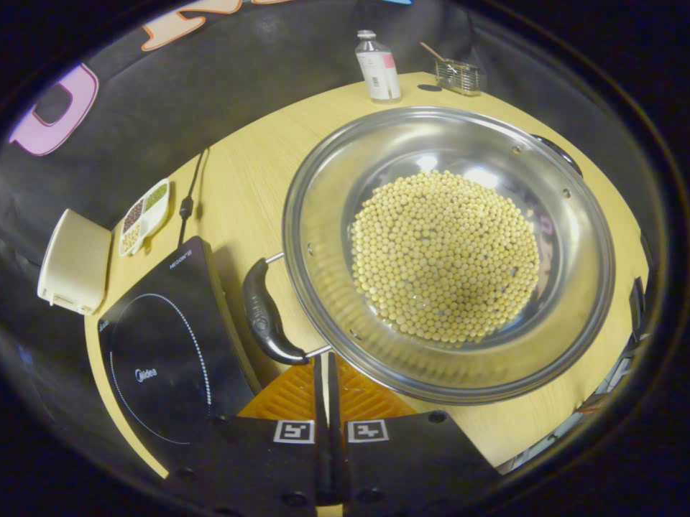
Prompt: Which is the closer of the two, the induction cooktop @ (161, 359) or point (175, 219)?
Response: induction cooktop @ (161, 359)

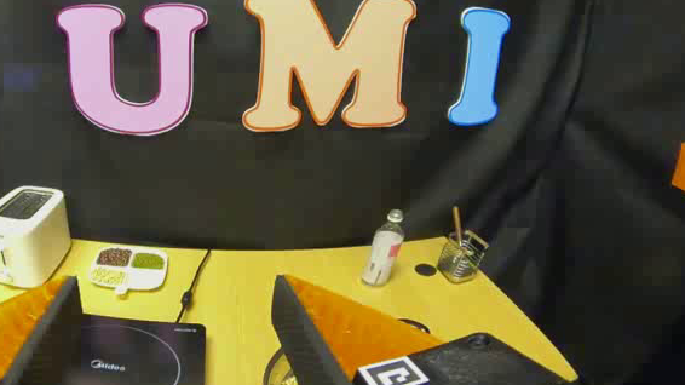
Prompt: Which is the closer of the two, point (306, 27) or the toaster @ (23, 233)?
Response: toaster @ (23, 233)

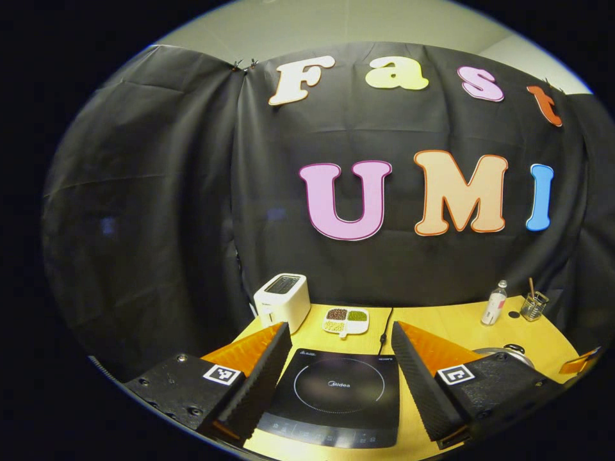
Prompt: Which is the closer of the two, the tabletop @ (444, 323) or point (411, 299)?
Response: tabletop @ (444, 323)

